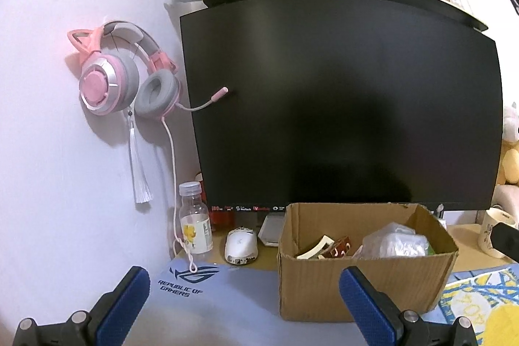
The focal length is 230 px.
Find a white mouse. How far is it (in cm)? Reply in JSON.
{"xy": [240, 241], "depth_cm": 41.3}
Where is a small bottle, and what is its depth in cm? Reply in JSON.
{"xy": [194, 215], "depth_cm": 40.0}
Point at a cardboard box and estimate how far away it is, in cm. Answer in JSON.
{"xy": [415, 283], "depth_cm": 18.7}
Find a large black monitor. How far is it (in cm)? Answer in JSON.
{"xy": [354, 98], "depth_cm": 27.3}
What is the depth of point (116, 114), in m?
0.324
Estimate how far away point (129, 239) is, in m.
0.367
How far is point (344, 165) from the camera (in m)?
0.321
